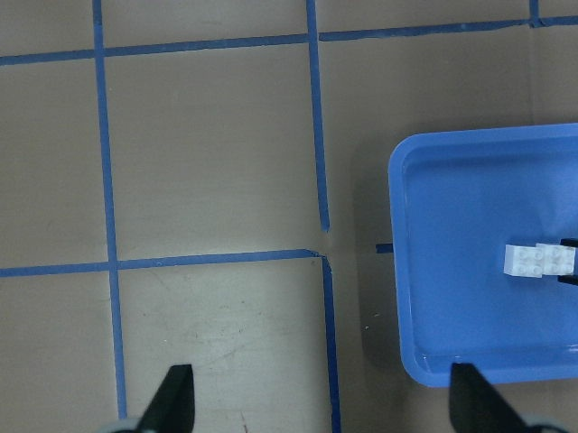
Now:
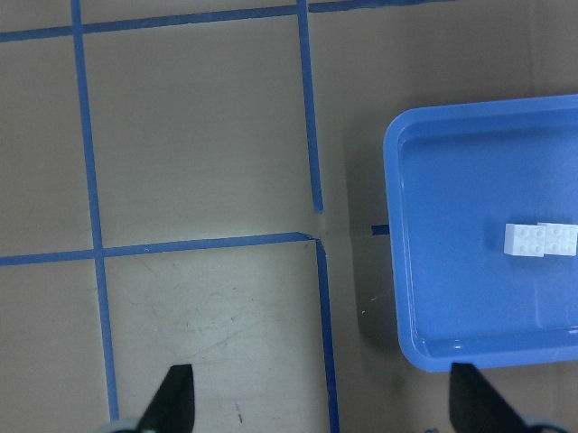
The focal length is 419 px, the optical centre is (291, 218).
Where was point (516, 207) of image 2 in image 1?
[515, 228]
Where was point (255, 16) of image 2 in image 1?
[268, 43]
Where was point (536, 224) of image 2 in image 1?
[534, 245]
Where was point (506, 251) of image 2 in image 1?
[505, 271]
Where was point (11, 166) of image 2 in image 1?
[32, 180]
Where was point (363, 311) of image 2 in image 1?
[366, 327]
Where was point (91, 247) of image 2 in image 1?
[106, 260]
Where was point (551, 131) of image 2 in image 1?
[549, 157]
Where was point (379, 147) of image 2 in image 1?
[384, 169]
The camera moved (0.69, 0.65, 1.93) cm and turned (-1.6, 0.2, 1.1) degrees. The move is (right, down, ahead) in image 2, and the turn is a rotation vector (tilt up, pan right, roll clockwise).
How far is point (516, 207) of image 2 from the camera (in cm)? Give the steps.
Match in image 1: (515, 228)
Lens distortion: small
Without the rotation = (515, 228) rotated by (1.6, -0.2, -1.1) degrees = (513, 212)
Parallax in y = 212 - 207 = 5 px, too small to triangulate
Depth by eye ≈ 44.5 cm
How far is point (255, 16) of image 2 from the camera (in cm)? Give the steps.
Match in image 1: (268, 43)
Lens distortion: small
Without the rotation = (268, 43) rotated by (1.6, -0.2, -1.1) degrees = (263, 30)
Parallax in y = 30 - 16 = 14 px
Pixels from centre = 30 - 218 = -188 px
Depth = (focal length * move down - pixels from centre * move ahead) / parallax = (419 * 0.65 - (-188) * 1.93) / 14 = (272.35 - (-362.84)) / 14 = 635.19 / 14 = 45.4 cm
